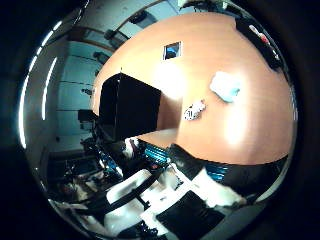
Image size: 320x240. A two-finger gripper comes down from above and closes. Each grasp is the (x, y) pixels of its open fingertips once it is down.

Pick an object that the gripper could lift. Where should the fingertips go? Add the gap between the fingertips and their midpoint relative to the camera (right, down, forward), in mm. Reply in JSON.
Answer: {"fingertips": [[189, 107], [199, 116]], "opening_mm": 70, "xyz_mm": [180, -31, 344]}

